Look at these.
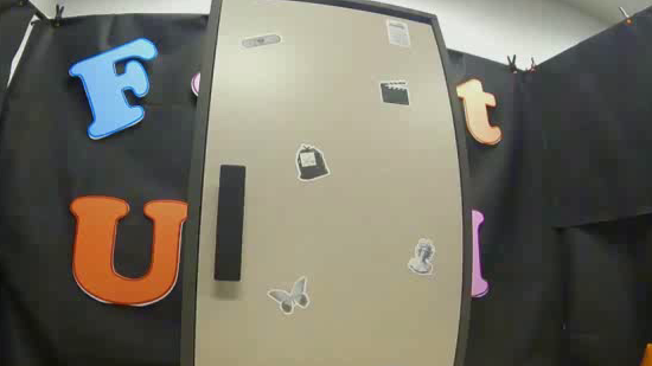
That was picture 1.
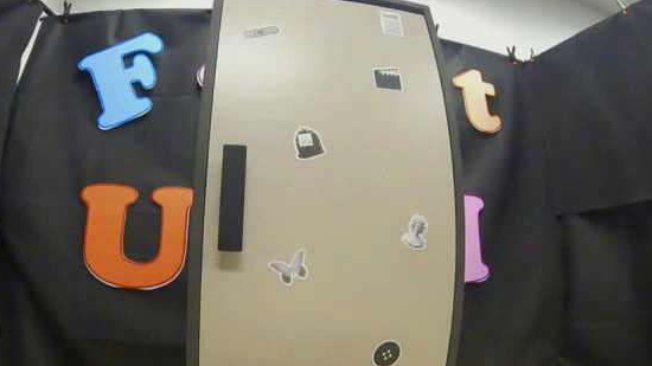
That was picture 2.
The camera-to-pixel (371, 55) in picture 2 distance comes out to 0.581 meters.
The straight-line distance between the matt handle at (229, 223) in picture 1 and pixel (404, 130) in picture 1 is 0.281 meters.
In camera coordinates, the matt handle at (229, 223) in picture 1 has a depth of 0.428 meters.
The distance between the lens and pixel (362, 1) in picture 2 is 0.618 meters.
